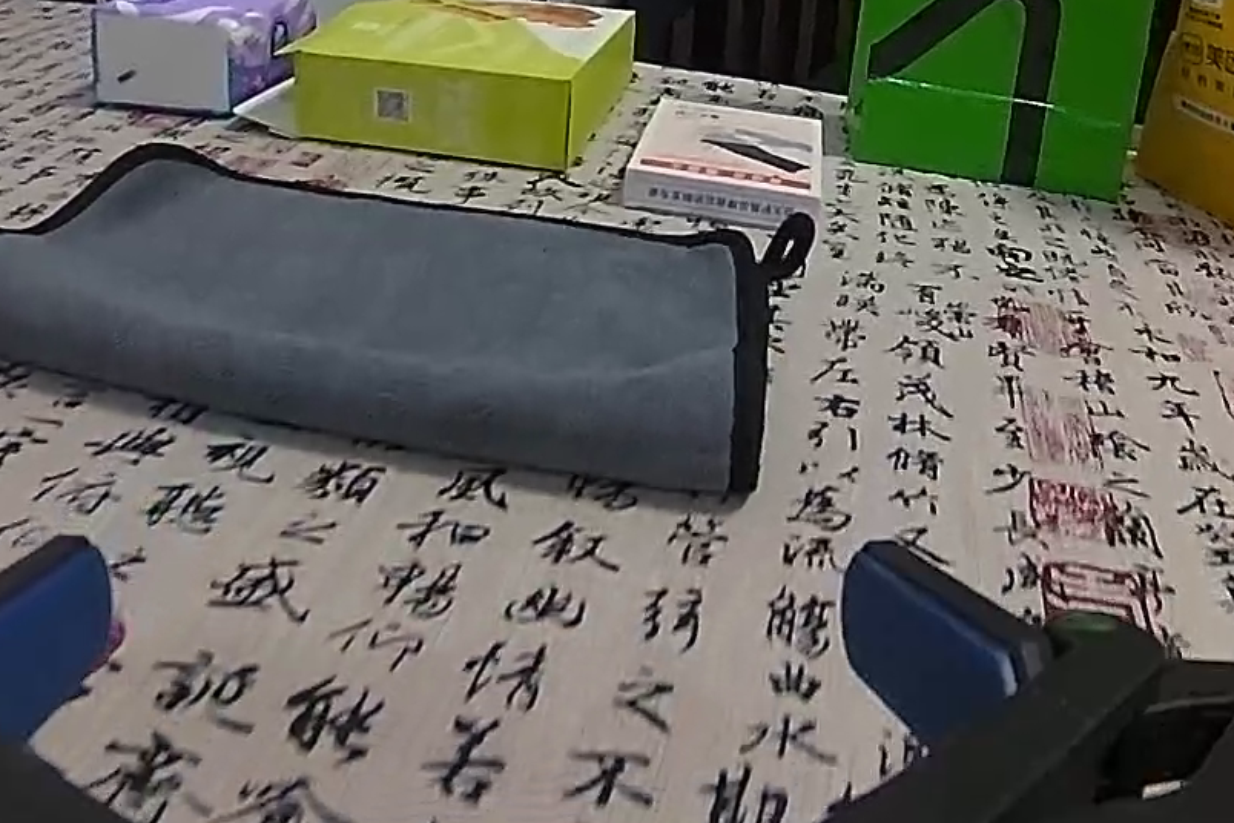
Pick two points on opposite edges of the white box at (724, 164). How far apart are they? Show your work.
Actual size ≈ 9.6 cm
Endpoints: (635, 152), (826, 178)
Size in the image = √((826 - 635)² + (178 - 152)²) = 193 px
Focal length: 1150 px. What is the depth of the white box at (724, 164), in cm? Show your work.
Distance = focal length · actual size / size in the image = 1150 · 9.6 / 193 = 57.2 cm
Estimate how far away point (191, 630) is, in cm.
26.8
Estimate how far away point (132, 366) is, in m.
0.362
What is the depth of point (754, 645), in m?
0.274
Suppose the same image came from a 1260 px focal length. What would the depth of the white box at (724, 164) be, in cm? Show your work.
Distance = focal length · actual size / size in the image = 1260 · 9.6 / 193 = 62.7 cm
